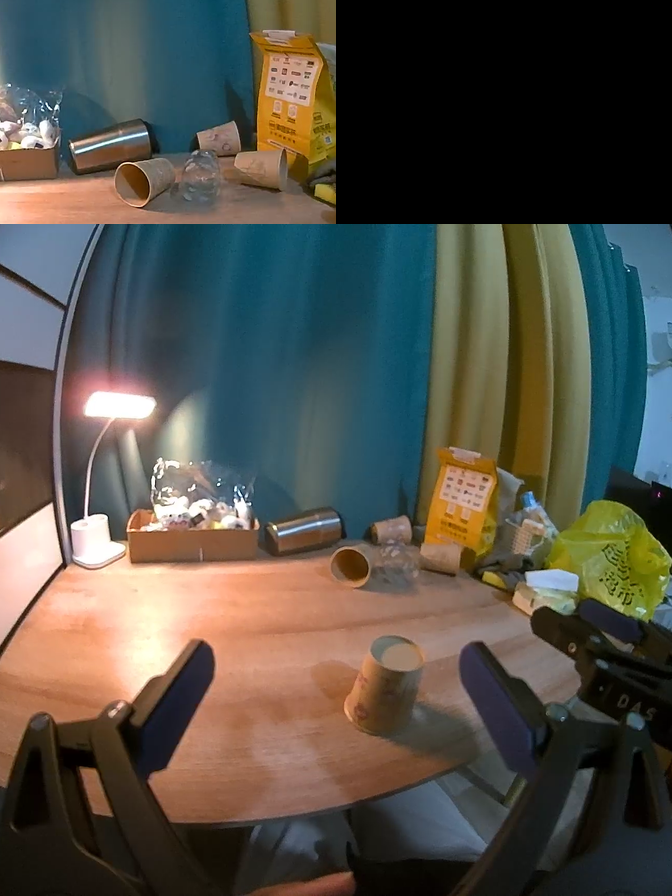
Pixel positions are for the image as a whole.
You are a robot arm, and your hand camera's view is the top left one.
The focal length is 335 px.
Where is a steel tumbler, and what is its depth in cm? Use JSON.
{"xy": [111, 146], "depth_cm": 63.3}
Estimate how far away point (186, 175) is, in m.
0.515
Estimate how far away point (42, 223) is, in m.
0.481
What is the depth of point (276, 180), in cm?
49.4
